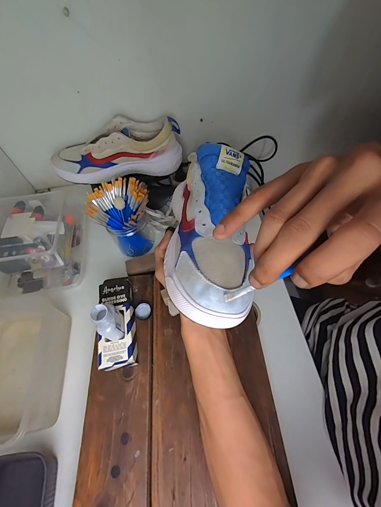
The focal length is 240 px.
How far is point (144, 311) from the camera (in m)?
0.42
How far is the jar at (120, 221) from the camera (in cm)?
50.3
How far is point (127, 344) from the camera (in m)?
0.37
